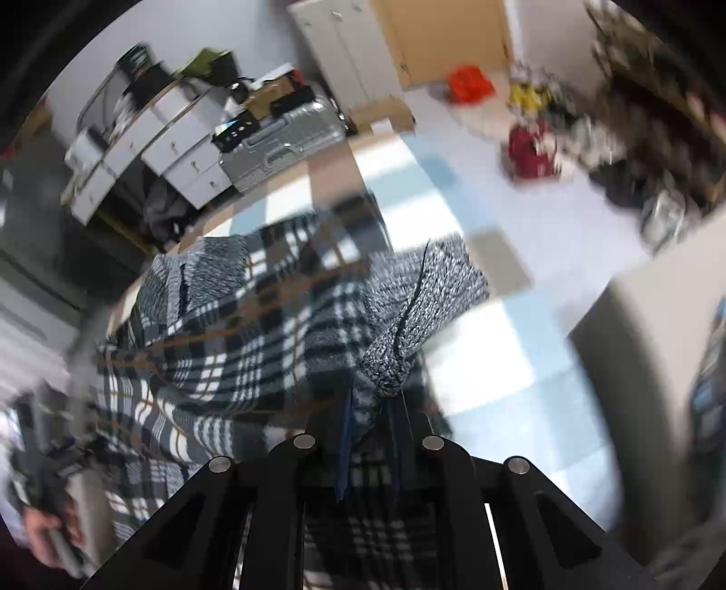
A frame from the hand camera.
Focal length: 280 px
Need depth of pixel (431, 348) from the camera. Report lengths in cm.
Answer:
Roughly 17.4cm from the viewpoint.
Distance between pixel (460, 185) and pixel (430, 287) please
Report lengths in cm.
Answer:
Approximately 14.9cm.
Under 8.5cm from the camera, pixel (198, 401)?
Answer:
No
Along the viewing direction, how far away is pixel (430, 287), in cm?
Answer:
Maybe 13.7cm.
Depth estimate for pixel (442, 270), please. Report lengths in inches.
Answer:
Approximately 5.5in.
